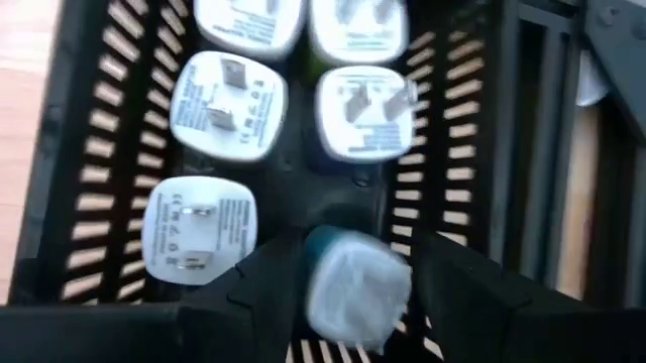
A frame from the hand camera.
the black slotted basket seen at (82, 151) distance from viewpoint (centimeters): 7.7
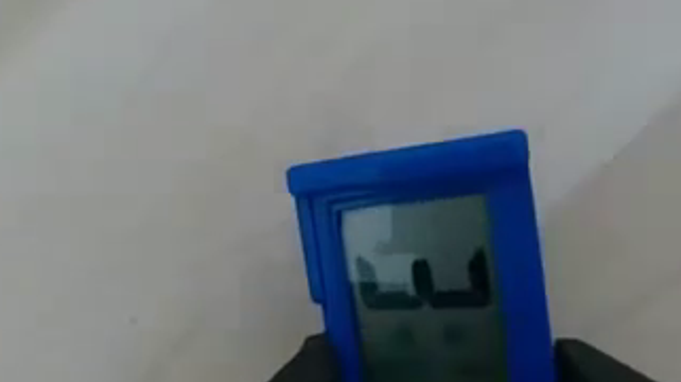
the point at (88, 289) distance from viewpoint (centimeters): 12.6
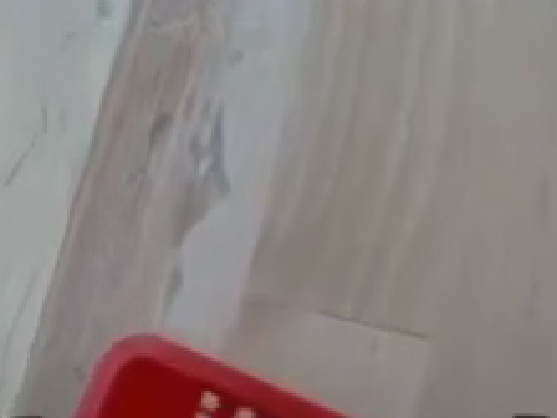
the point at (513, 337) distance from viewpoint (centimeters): 19.6
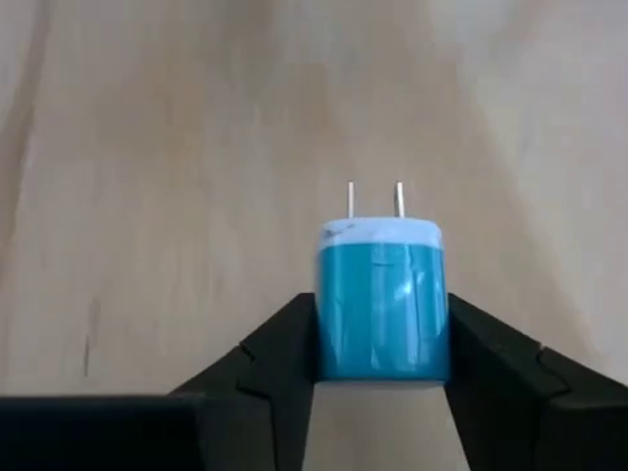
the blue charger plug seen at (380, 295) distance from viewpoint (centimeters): 8.3
